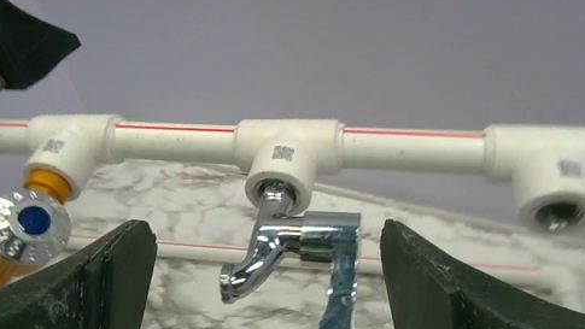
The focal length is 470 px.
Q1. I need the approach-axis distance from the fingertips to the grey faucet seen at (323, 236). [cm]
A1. 3.9 centimeters.

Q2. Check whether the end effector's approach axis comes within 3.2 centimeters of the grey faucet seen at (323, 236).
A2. No.

